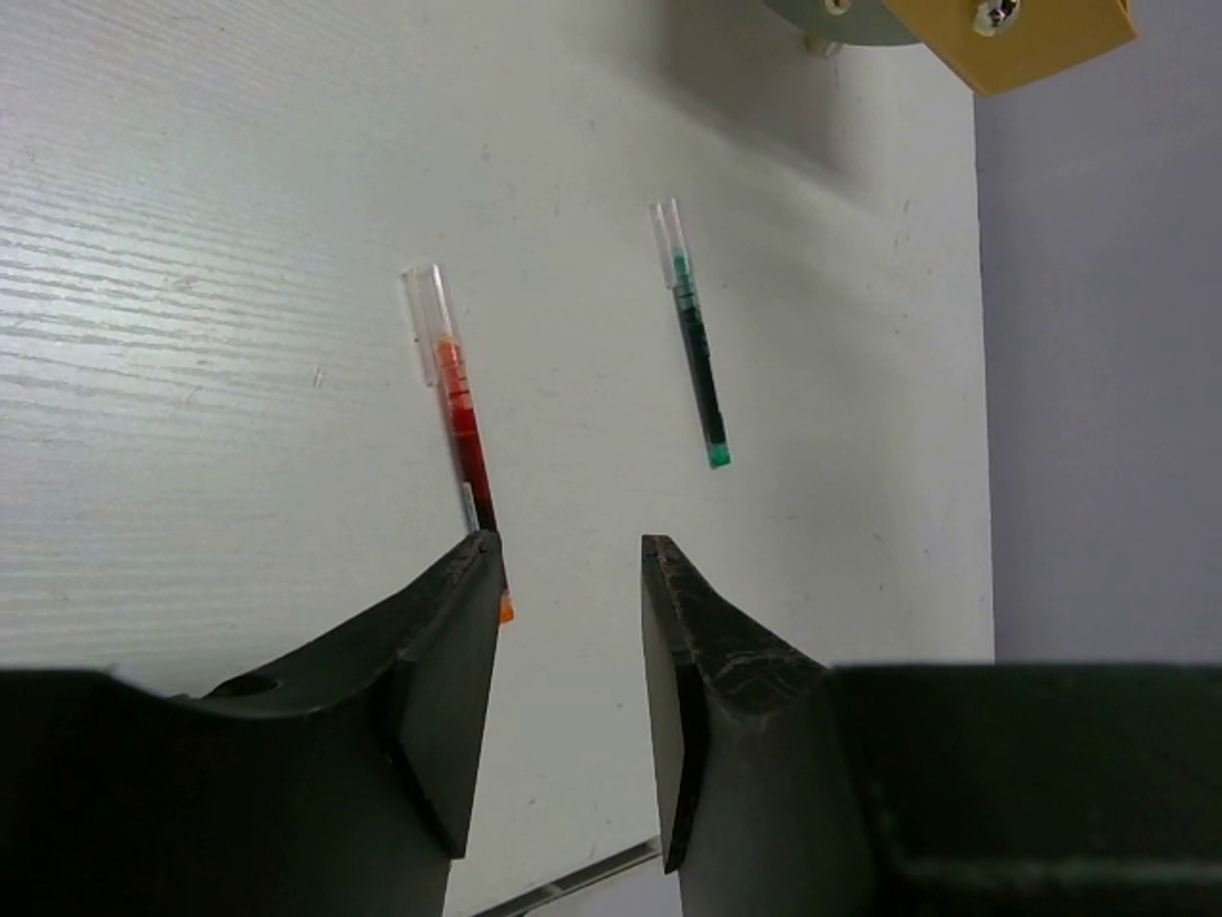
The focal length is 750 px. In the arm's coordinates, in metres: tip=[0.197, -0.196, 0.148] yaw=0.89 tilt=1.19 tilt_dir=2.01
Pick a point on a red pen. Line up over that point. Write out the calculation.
Red pen: pixel (440, 342)
Spot straight below the gripper: (277, 547)
Offset right in the image ≈ 0.055 m
Offset up in the image ≈ 0.078 m
Image right, in the arm's axes = (cos(yaw), sin(yaw)) = (cos(0.89), sin(0.89)) = (0.629, 0.777)
Image up, in the arm's axes = (-sin(yaw), cos(yaw)) = (-0.777, 0.629)
Move = offset right × image right + offset up × image up = 0.055 × (0.629, 0.777) + 0.078 × (-0.777, 0.629) = (-0.026, 0.092) m
Goal = tip + move = (0.197, -0.196) + (-0.026, 0.092) = (0.171, -0.104) m
Distance to move = √((-0.026)² + 0.092²) = 0.096 m
Lined up before the move (within 0.02 m)? 0.096 ≥ 0.02, so no
